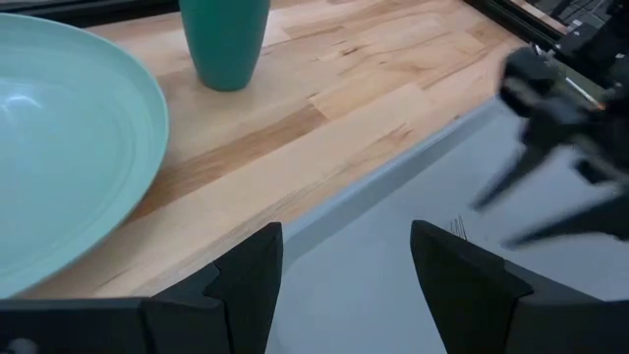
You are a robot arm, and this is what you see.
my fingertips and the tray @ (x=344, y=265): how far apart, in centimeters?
approximately 13.8 cm
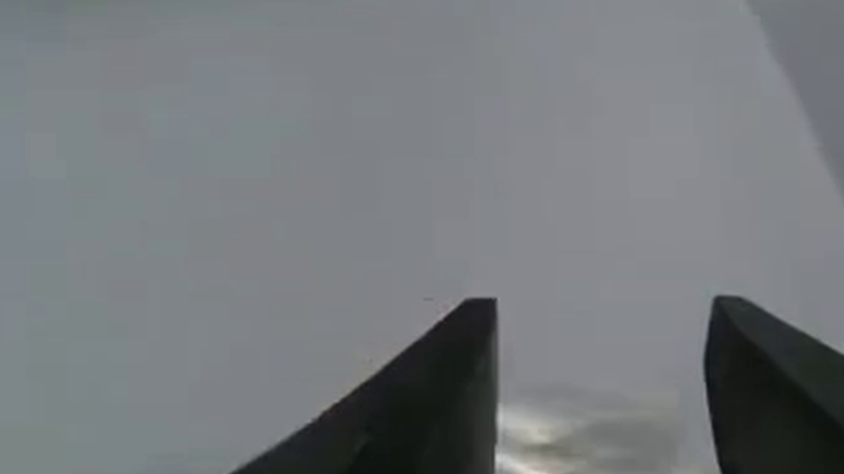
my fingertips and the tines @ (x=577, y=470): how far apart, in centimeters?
approximately 6.8 cm
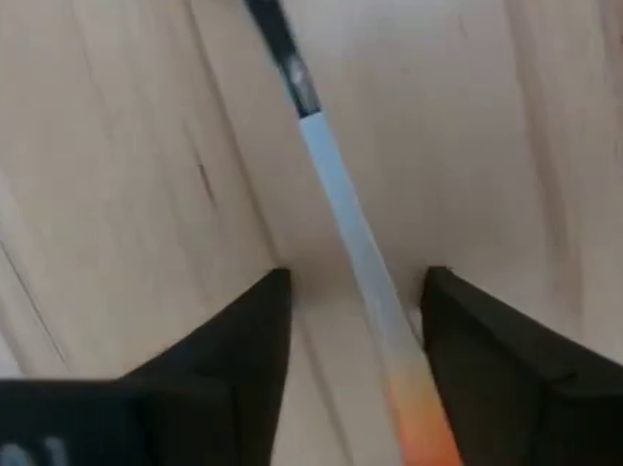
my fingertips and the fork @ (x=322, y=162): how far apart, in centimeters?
approximately 3.2 cm
